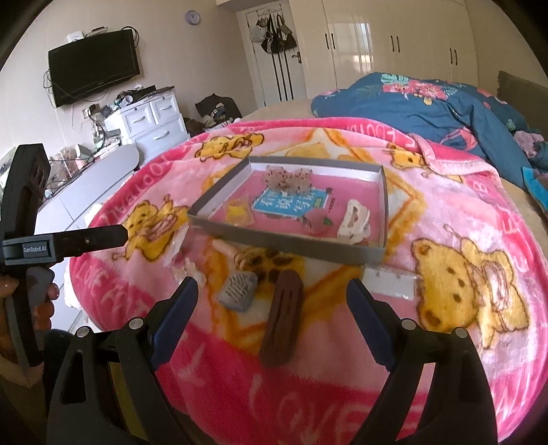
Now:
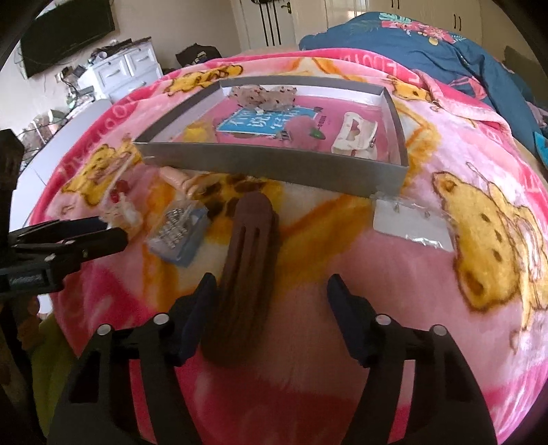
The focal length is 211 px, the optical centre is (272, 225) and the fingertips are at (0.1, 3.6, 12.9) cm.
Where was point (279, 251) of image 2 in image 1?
[303, 304]
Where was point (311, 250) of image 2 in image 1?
[322, 302]
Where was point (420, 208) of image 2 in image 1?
[395, 273]
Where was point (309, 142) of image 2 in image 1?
[322, 229]
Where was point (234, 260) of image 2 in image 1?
[277, 310]
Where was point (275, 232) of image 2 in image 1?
[301, 293]
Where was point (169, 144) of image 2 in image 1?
[223, 224]
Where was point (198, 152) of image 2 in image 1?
[245, 233]
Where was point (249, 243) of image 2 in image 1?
[286, 299]
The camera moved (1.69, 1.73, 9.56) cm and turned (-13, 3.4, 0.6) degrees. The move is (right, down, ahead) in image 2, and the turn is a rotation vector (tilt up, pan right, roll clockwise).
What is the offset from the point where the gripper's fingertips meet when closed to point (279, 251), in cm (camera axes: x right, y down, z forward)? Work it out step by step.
Same point in image 1: (303, 304)
Lens distortion: too large to triangulate
Estimated depth ≈ 13.7 cm
Right of the camera = (x − centre x) × depth ÷ focal length = (279 − 272) × 13.7 ÷ 211 = 0.5 cm
Down from the camera = (y − centre y) × depth ÷ focal length = (251 − 225) × 13.7 ÷ 211 = 1.7 cm
Offset = (right, down, depth) − fingertips = (0.5, 1.7, 13.7) − (0.1, 3.6, 12.9) = (0.4, -1.9, 0.8) cm
Between the fingers? maybe
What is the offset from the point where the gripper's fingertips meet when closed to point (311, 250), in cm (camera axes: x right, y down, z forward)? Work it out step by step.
Same point in image 1: (322, 302)
Lens distortion: small
With the camera's turn undone = (322, 302) rotated by (13, -3.4, -0.6) degrees = (307, 250)
Parallax in x = 307 − 311 = -4 px, too small to triangulate
Estimated depth ≈ 13.5 cm
Right of the camera = (x − centre x) × depth ÷ focal length = (311 − 272) × 13.5 ÷ 211 = 2.5 cm
Down from the camera = (y − centre y) × depth ÷ focal length = (250 − 225) × 13.5 ÷ 211 = 1.6 cm
Offset = (right, down, depth) − fingertips = (2.5, 1.6, 13.5) − (0.1, 3.6, 12.9) = (2.4, -2.0, 0.6) cm
Between the fingers? maybe
